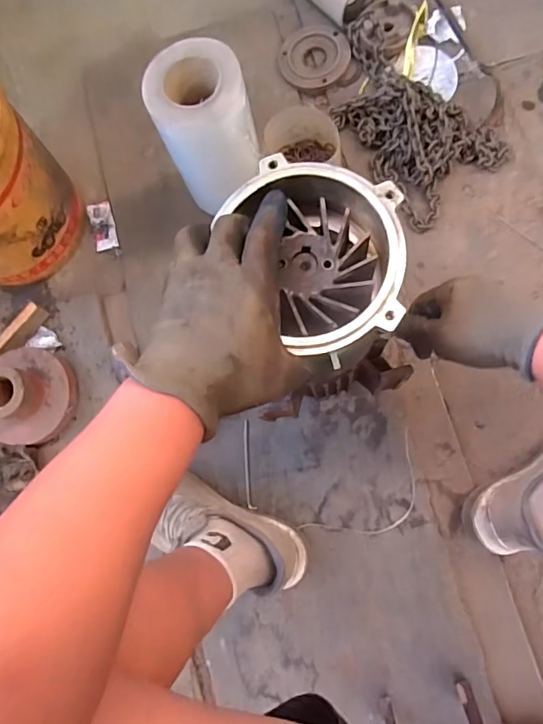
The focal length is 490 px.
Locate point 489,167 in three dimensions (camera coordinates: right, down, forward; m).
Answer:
(0.377, -0.337, 0.853)

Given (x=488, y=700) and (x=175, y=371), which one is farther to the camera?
(x=488, y=700)

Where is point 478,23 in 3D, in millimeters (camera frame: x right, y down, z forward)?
(389, -637, 924)

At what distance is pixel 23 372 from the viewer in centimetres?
79.0

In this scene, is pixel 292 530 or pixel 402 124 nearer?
pixel 292 530

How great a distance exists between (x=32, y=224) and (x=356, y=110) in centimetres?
58.5

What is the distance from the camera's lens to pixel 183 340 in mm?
345

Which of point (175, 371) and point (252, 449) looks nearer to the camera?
point (175, 371)

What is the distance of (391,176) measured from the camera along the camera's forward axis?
2.843 ft

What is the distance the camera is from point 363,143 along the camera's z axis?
2.882 feet

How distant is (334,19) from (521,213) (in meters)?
0.499

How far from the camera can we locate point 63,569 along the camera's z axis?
0.237 m

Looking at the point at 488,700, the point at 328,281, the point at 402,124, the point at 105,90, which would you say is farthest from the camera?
the point at 105,90

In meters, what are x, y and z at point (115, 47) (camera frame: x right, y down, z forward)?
(-0.320, -0.646, 1.011)

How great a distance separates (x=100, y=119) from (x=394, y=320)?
0.857 m

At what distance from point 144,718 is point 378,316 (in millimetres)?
315

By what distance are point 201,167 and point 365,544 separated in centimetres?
62.3

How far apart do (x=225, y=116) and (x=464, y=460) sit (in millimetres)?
615

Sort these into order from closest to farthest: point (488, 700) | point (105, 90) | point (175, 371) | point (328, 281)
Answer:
point (175, 371), point (328, 281), point (488, 700), point (105, 90)

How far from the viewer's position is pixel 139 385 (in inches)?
12.25

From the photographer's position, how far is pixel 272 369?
35.0 centimetres

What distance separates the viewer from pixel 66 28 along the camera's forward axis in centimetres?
103.4

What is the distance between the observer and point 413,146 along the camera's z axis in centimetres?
83.6
